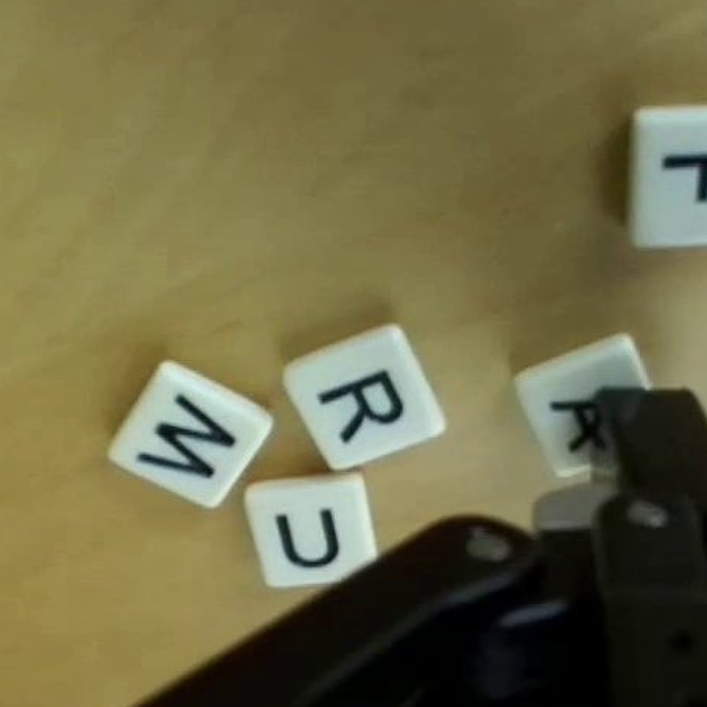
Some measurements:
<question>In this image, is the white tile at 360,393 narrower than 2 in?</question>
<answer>yes</answer>
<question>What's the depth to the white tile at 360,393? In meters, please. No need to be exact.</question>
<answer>0.16 m</answer>
